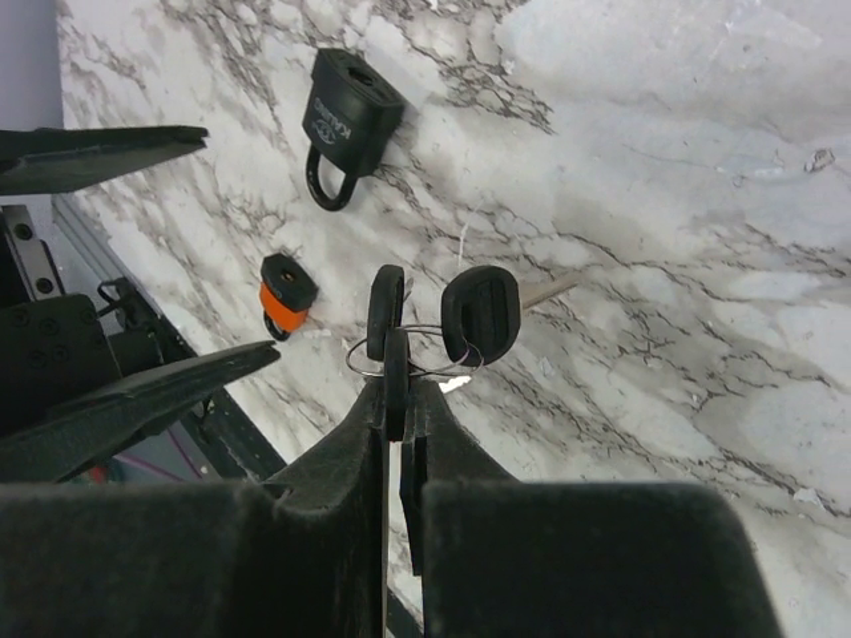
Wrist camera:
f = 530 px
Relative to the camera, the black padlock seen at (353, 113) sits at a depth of 27.4 cm.
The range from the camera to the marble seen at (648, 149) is 21.3 cm.
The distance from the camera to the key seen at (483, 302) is 14.0 cm.
